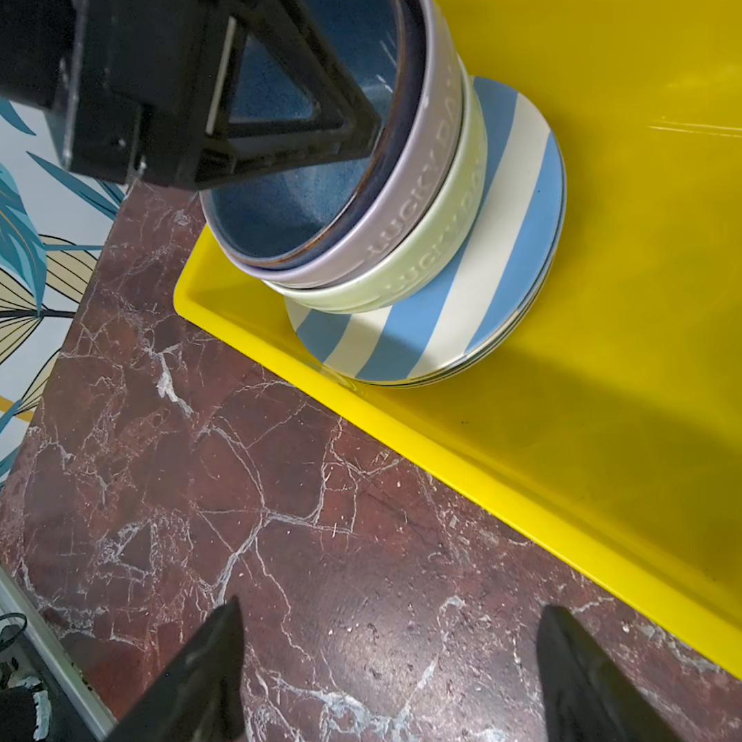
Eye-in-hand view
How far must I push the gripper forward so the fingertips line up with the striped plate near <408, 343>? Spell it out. twenty centimetres
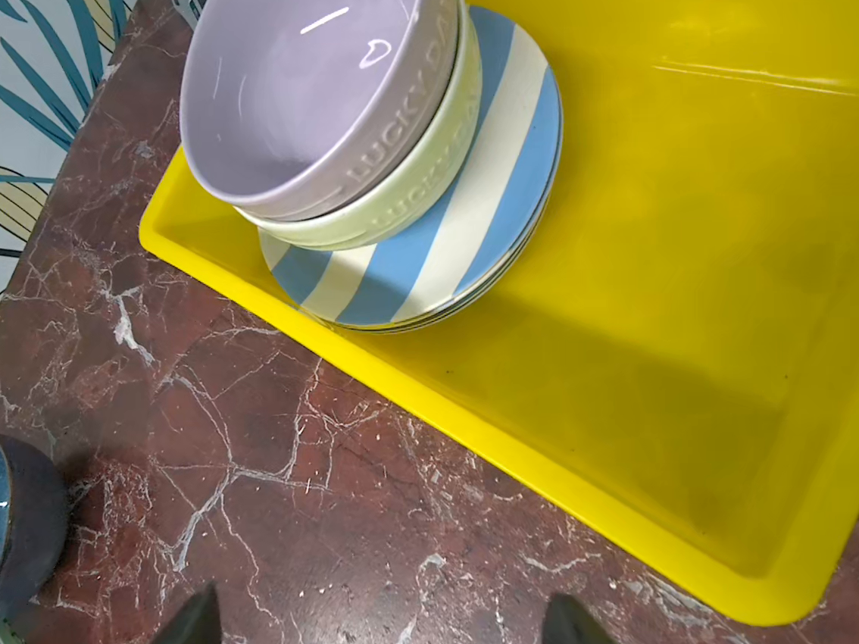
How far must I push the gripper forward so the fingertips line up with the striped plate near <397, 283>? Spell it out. twenty-one centimetres
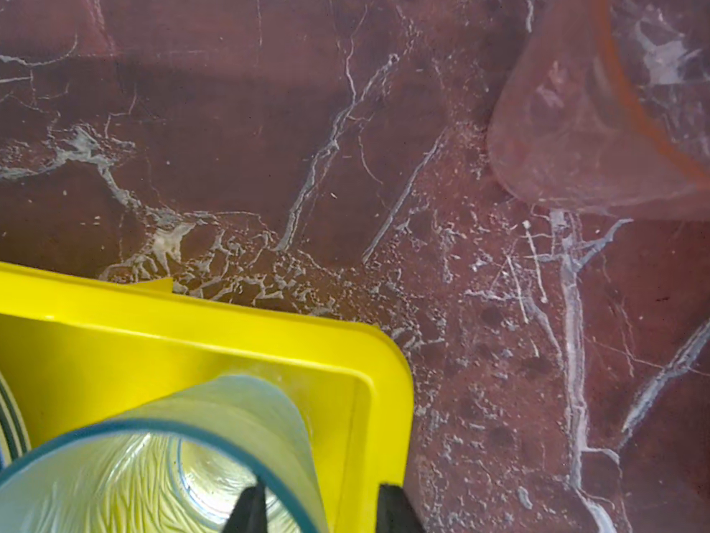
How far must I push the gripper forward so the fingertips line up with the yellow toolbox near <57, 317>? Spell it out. six centimetres
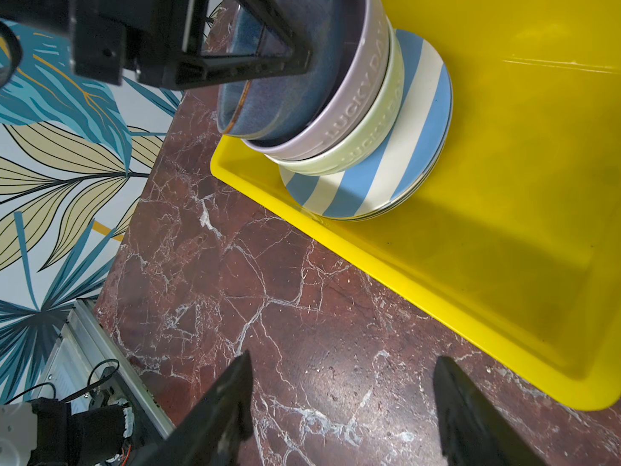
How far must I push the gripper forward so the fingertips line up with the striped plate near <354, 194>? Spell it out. twenty centimetres
